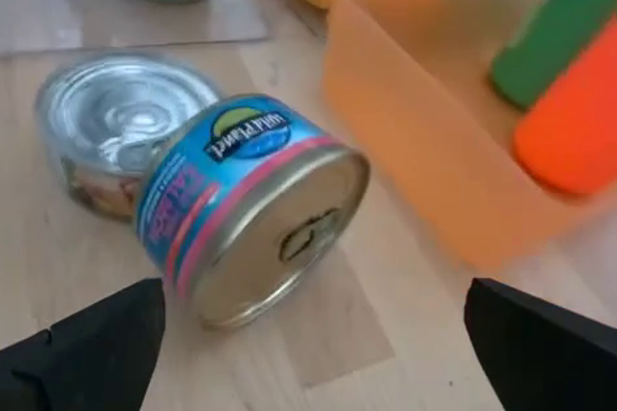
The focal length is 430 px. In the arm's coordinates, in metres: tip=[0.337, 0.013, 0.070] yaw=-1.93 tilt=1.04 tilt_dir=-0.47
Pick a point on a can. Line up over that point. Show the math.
Can: at (255, 184)
Where the gripper would land: (263, 386)
Offset right in the image ≈ -0.017 m
Offset up in the image ≈ 0.031 m
Image right, in the arm's axes = (cos(yaw), sin(yaw)) = (cos(-1.93), sin(-1.93)) = (-0.352, -0.936)
Image up, in the arm's axes = (-sin(yaw), cos(yaw)) = (0.936, -0.352)
Move = offset right × image right + offset up × image up = -0.017 × (-0.352, -0.936) + 0.031 × (0.936, -0.352) = (0.035, 0.005) m
Target = tip + move = (0.337, 0.013) + (0.035, 0.005) = (0.372, 0.018) m
Length of the move = √(0.035² + 0.005²) = 0.035 m
Already lined up (within 0.02 m)? 0.035 ≥ 0.02, so no
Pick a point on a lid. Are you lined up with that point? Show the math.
Lid: at (278, 234)
Where the gripper would land: (263, 386)
Offset right in the image ≈ -0.006 m, after correcting for the viewing angle (in raw pixels, the point is right of the landing spot)
Offset up in the image ≈ 0.030 m
Image right, in the arm's axes = (cos(yaw), sin(yaw)) = (cos(-1.93), sin(-1.93)) = (-0.352, -0.936)
Image up, in the arm's axes = (-sin(yaw), cos(yaw)) = (0.936, -0.352)
Move = offset right × image right + offset up × image up = -0.006 × (-0.352, -0.936) + 0.030 × (0.936, -0.352) = (0.030, -0.005) m
Target = tip + move = (0.337, 0.013) + (0.030, -0.005) = (0.367, 0.008) m
Length of the move = √(0.030² + (-0.005)²) = 0.030 m
Lined up (within 0.02 m)? 0.030 ≥ 0.02, so no
